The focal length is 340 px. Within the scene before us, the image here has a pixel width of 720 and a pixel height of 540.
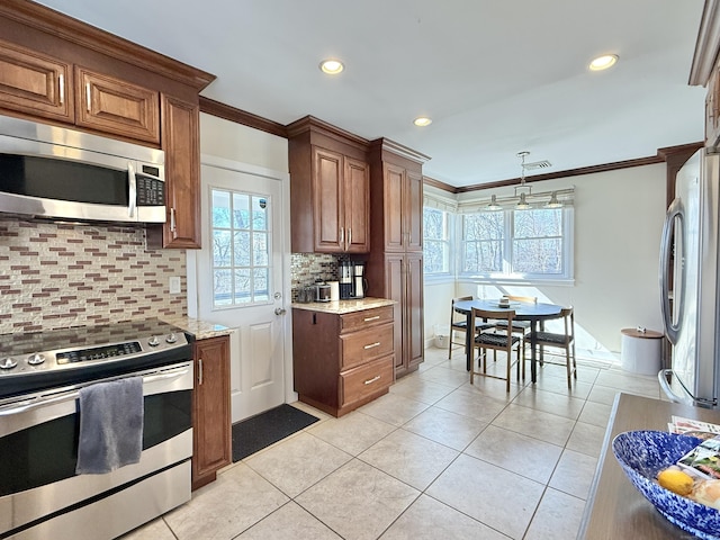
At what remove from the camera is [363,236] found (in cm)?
358

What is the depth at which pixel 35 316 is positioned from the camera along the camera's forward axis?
188cm

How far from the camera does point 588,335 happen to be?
15.2 ft

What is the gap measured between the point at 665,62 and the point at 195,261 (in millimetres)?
3357

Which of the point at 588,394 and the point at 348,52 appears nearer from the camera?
the point at 348,52

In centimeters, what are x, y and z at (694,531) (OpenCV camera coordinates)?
(62, 49, 64)

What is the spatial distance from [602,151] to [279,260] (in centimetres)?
375

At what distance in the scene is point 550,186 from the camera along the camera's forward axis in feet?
16.0

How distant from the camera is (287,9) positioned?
167 centimetres

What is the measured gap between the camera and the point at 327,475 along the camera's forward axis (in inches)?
84.7

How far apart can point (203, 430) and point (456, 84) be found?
108 inches

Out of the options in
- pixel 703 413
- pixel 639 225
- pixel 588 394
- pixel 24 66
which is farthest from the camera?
pixel 639 225

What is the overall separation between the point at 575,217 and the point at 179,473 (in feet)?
16.9

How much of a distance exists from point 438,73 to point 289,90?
1.03 meters

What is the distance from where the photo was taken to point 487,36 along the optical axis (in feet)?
6.13

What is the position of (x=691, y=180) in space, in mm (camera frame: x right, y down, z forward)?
(1578, -426, 1642)

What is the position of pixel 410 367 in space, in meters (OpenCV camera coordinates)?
(0.58, 1.12, 3.96)

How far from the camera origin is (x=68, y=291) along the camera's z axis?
6.53ft

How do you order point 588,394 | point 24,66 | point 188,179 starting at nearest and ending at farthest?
point 24,66 → point 188,179 → point 588,394

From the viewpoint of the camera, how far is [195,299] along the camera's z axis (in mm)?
2570

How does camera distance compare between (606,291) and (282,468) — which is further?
(606,291)

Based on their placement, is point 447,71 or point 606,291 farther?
point 606,291

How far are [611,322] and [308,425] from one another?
4090 millimetres
